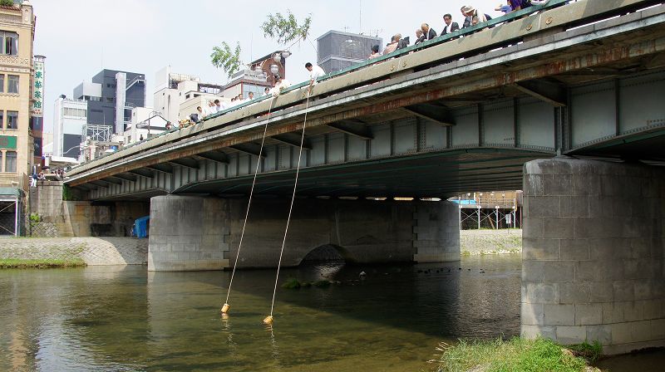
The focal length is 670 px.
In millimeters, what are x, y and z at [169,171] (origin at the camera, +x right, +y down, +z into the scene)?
(-10683, -956, 44250)

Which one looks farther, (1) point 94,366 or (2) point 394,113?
(2) point 394,113

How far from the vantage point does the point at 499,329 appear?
2112 centimetres

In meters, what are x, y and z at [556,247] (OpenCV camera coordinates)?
(5.29, 1.46, 15.91)

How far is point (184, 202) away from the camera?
43.5 m

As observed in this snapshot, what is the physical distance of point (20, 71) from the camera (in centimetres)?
6475

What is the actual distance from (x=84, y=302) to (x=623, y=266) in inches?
840

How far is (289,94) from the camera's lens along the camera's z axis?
1021 inches

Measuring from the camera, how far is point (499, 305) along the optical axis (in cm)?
2675

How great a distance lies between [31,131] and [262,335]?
60425 mm

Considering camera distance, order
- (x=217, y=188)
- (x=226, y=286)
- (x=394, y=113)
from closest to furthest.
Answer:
(x=394, y=113)
(x=226, y=286)
(x=217, y=188)

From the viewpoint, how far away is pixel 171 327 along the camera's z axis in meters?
22.4

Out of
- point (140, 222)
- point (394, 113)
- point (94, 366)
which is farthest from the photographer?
point (140, 222)

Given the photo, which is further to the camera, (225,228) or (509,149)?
(225,228)

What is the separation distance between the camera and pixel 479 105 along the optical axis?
1981cm

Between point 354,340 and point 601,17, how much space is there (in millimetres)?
11144

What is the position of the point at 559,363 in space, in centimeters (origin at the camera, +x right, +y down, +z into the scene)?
(480, 375, 1423)

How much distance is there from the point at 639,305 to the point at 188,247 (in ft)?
105

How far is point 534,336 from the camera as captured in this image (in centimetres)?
1563

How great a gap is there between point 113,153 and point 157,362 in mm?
35479

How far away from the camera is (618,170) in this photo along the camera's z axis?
16.5 m

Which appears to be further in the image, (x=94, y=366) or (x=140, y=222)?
(x=140, y=222)

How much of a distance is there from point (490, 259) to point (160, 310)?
3582 centimetres
